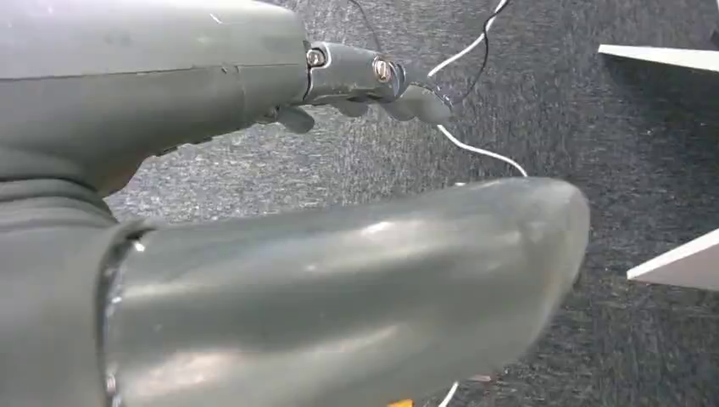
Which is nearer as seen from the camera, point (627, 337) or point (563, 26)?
point (627, 337)

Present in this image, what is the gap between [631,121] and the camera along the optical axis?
743 mm

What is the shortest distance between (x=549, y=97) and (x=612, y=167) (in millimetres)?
190

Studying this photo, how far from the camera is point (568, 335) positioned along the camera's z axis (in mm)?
618

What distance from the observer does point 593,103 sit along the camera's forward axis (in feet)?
2.503

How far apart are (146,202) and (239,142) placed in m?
0.226

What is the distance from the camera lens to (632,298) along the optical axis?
63.0 cm

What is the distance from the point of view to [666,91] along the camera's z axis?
0.761 meters

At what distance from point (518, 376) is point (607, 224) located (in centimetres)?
32.6

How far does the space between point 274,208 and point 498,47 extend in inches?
24.08

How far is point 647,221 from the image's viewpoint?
2.209 ft

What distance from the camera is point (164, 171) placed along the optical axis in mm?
777

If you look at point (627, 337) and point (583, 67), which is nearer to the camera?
point (627, 337)

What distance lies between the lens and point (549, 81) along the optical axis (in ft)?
2.584

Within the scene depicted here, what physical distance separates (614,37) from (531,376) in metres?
0.750

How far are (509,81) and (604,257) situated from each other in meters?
0.404

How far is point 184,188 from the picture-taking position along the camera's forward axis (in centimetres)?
76.0

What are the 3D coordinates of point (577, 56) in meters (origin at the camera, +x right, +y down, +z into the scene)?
(0.484, -0.330, 0.805)

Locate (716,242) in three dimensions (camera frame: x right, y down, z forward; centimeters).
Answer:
(40.0, 4.1, 40.9)

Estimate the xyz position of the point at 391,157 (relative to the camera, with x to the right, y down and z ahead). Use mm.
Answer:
(67, -99, 752)
